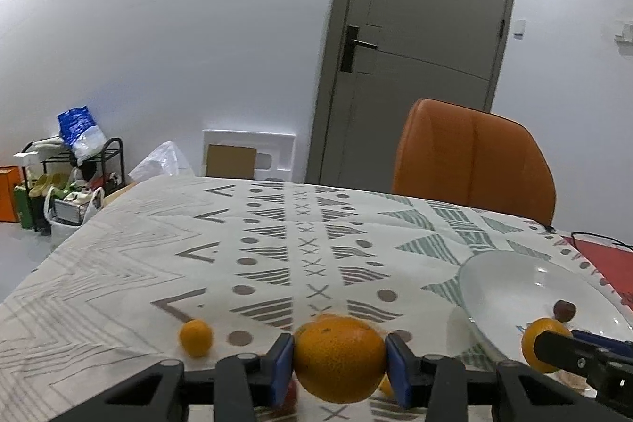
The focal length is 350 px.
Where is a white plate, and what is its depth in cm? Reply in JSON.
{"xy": [508, 291], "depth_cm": 33.4}
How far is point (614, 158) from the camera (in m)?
0.853
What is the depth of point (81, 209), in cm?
124.3
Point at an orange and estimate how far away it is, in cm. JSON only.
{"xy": [341, 354], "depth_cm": 12.7}
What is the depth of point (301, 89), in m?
1.516
